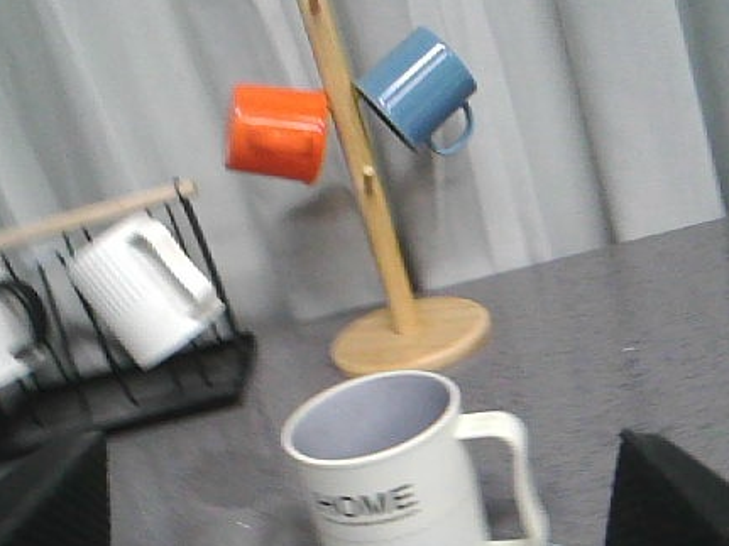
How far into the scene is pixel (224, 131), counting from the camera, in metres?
0.754 metres
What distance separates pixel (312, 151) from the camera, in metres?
0.635 metres
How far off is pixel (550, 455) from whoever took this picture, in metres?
0.490 metres
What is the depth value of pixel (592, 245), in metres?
0.798 metres
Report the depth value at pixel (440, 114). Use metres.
0.638 metres
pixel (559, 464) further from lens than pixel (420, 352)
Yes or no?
no
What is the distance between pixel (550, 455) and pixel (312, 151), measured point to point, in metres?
0.289 metres
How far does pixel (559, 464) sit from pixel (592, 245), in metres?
0.362 metres
